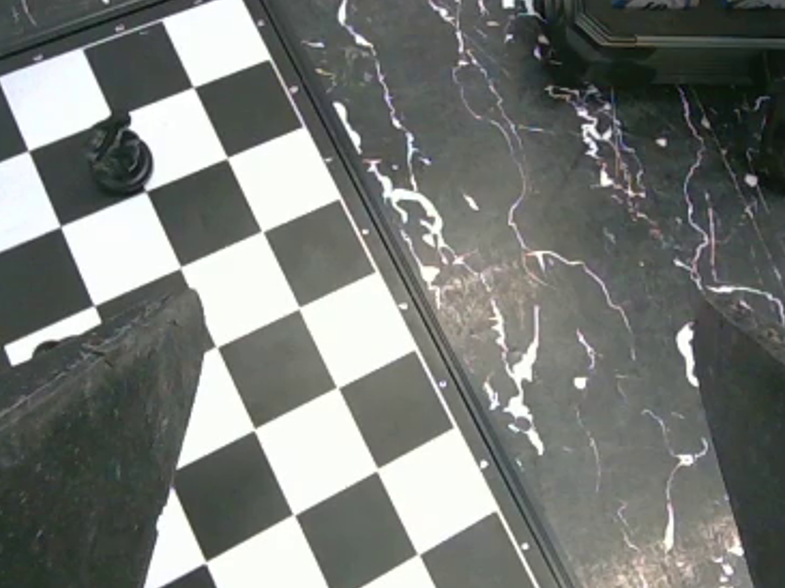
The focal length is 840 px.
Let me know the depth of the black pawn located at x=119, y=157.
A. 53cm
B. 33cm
B.
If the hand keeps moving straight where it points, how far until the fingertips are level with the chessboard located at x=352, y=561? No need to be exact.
2cm.
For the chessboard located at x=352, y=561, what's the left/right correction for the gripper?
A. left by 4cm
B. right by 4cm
A.
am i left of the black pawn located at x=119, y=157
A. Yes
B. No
B.
